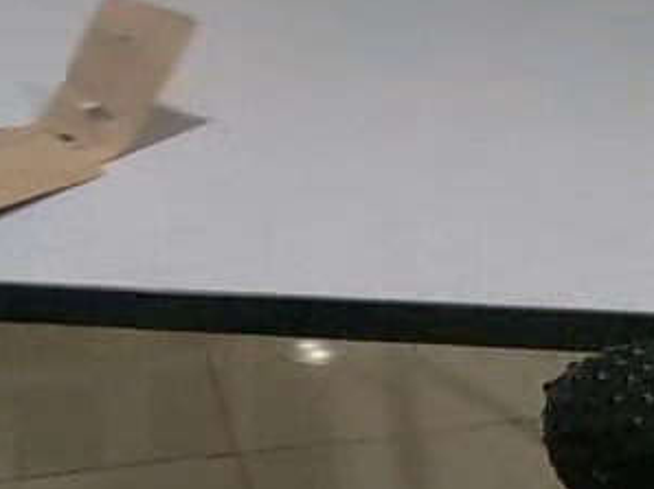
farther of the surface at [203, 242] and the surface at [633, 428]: The surface at [203, 242]
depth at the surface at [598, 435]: 4 in
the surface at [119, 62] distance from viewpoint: 14 in
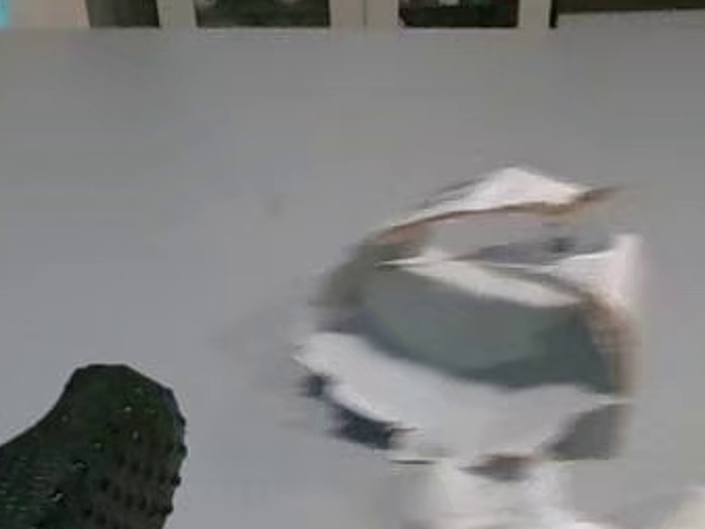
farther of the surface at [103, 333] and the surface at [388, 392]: The surface at [103, 333]
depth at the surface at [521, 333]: 9 in
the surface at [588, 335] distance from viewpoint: 8 in
